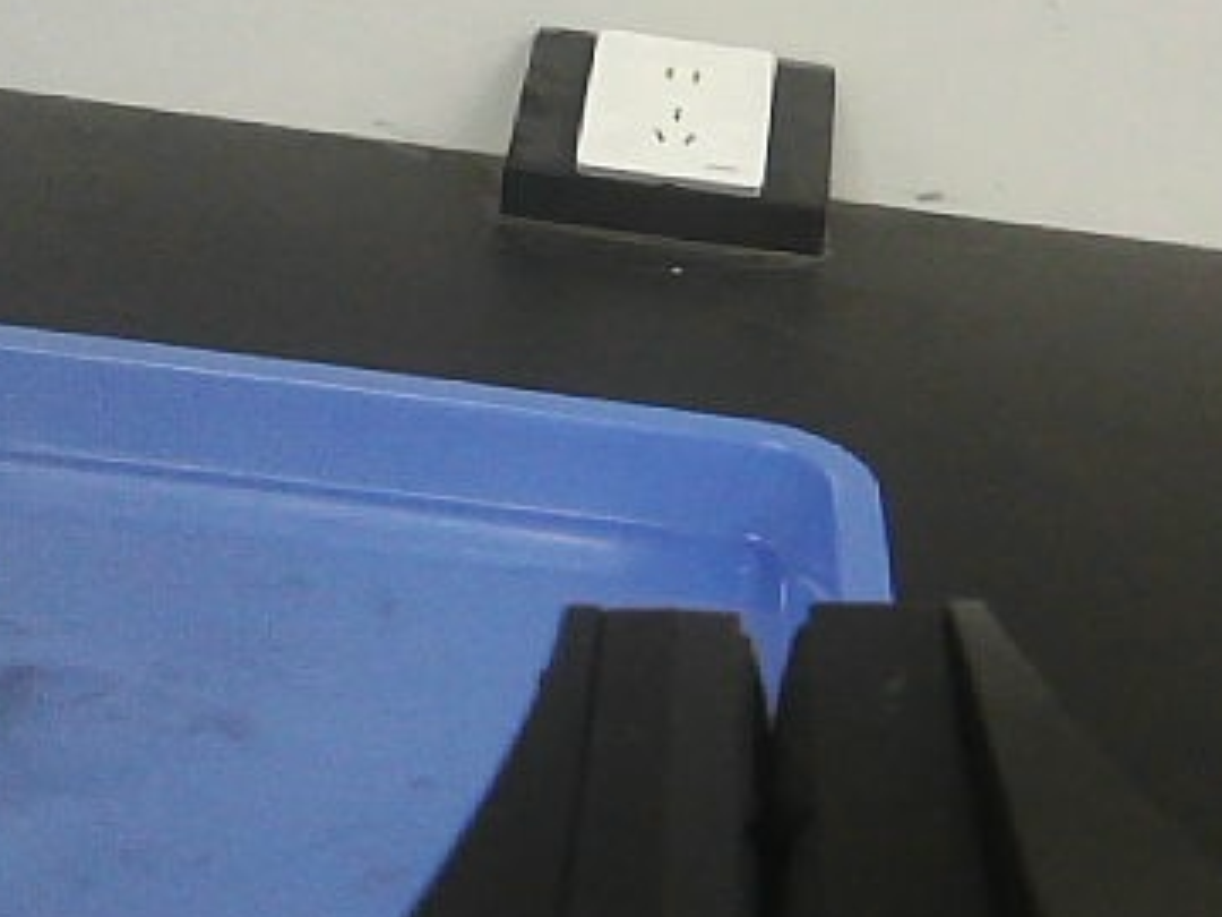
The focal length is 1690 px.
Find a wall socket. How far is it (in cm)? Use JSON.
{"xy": [677, 110], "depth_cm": 77.4}
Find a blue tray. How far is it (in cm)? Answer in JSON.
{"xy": [276, 585], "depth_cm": 45.3}
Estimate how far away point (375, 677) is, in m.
0.423
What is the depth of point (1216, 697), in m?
0.472
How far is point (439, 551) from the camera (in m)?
0.479
